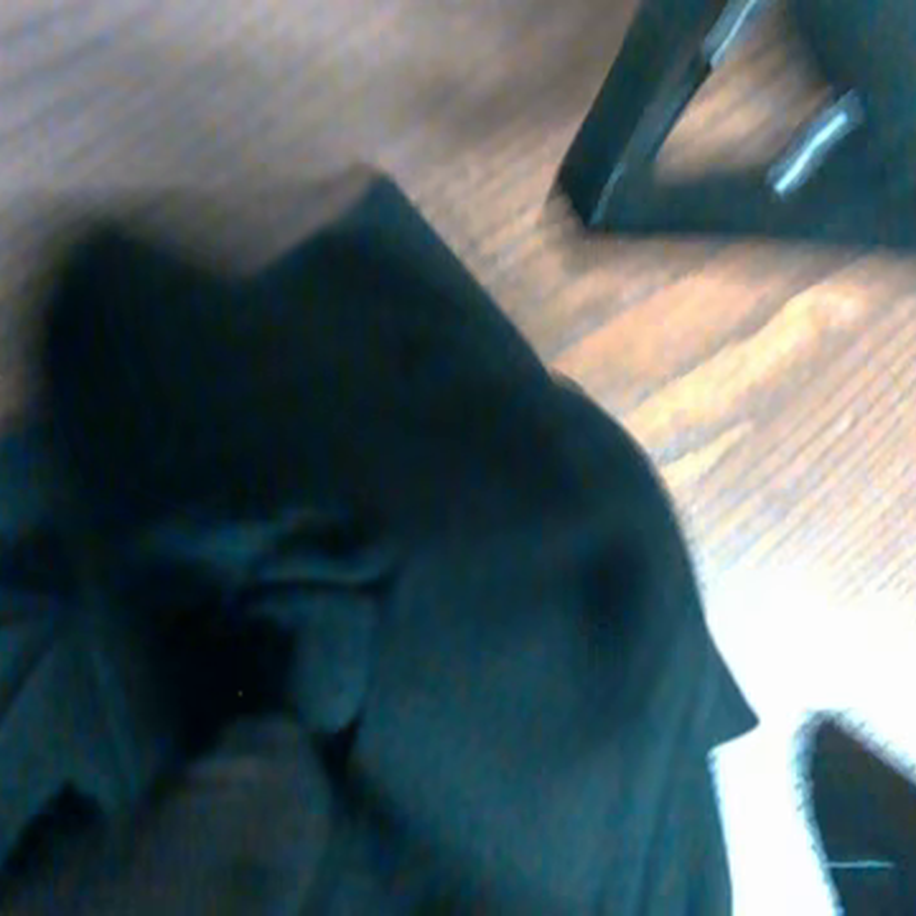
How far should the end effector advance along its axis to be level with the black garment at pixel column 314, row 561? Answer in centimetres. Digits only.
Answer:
11.0
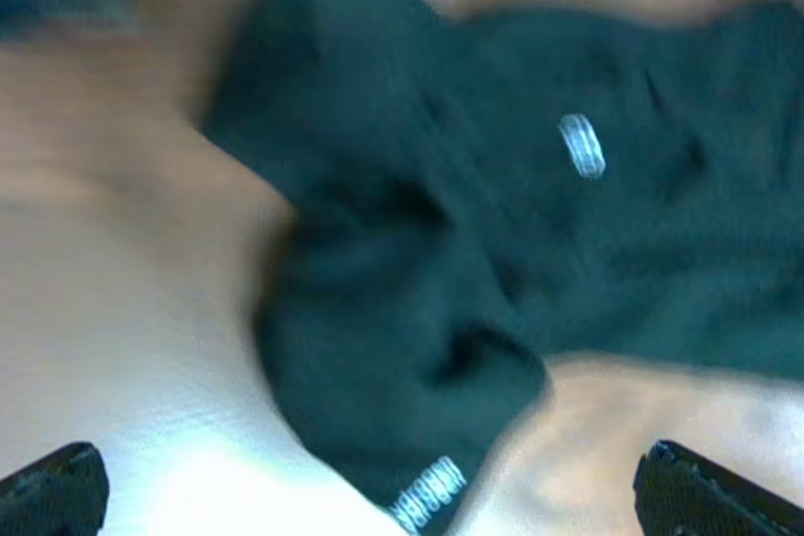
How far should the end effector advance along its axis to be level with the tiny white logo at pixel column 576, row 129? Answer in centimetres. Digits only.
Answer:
28.3
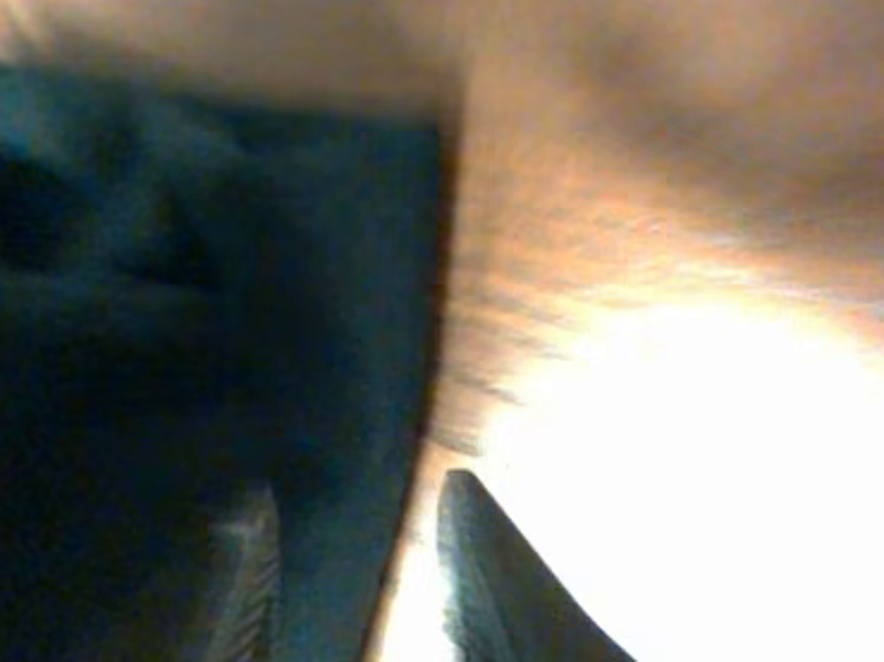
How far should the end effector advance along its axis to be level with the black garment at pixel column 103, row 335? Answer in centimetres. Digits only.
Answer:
8.6
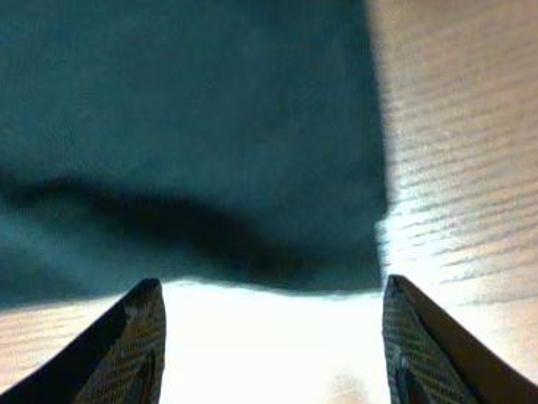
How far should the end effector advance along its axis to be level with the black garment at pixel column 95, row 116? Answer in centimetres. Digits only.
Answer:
8.2
